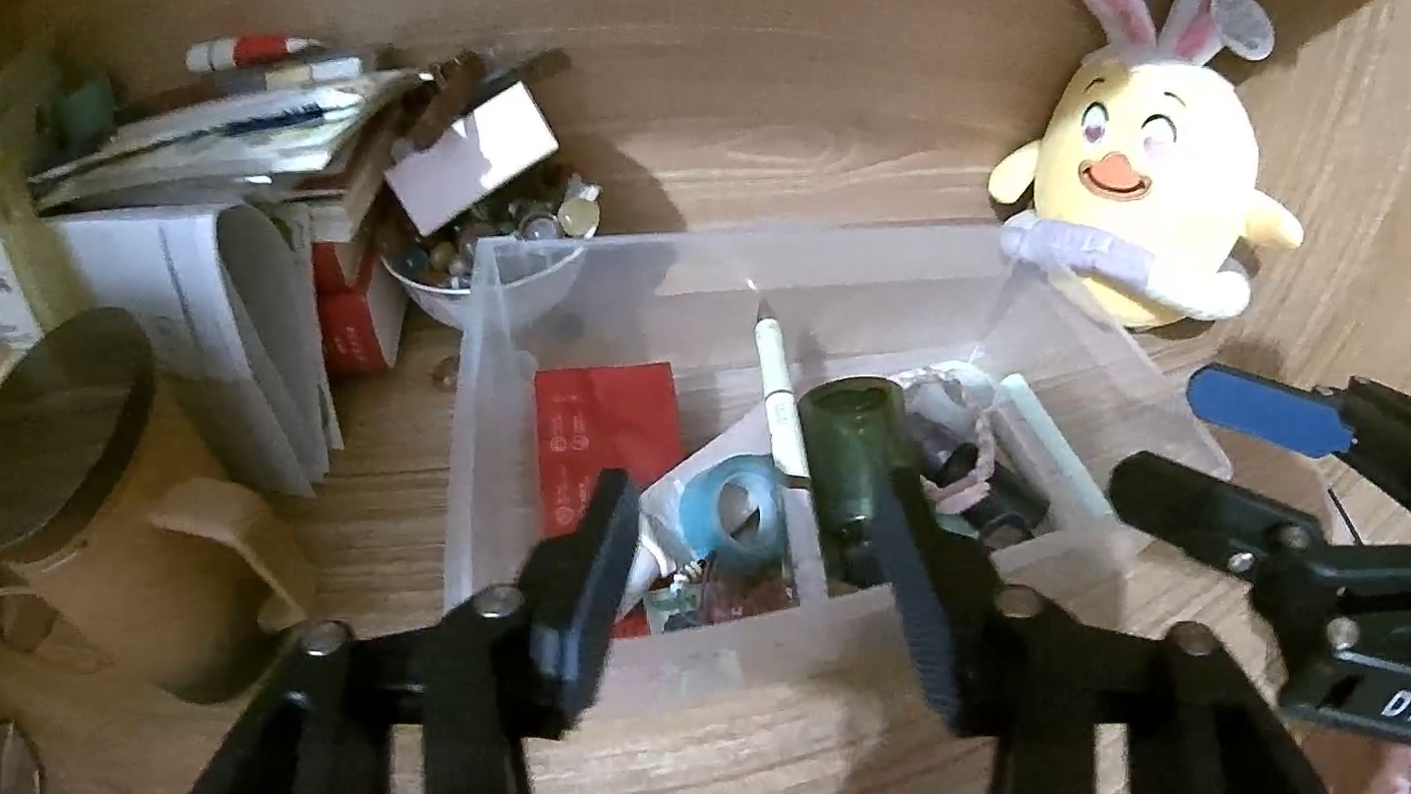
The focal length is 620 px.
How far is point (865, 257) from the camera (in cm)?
27.2
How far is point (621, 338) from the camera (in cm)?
26.4
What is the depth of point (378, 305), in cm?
23.6
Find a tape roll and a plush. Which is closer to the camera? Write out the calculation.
Tape roll: at (707, 533), depth ≈ 19.7 cm
Plush: at (1147, 158), depth ≈ 29.1 cm
Depths: 19.7 < 29.1
Closer: tape roll
